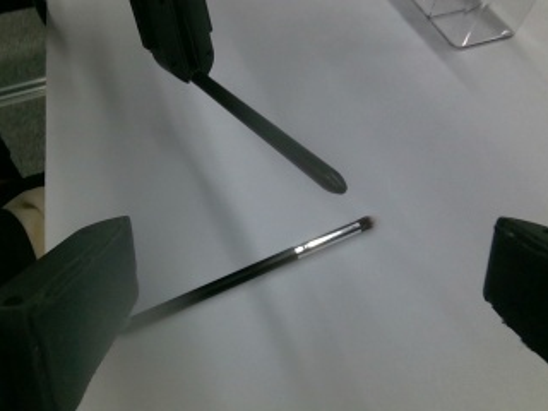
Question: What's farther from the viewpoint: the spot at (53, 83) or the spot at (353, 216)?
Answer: the spot at (53, 83)

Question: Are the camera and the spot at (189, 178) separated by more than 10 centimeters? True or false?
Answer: true

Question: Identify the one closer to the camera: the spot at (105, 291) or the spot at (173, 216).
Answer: the spot at (105, 291)

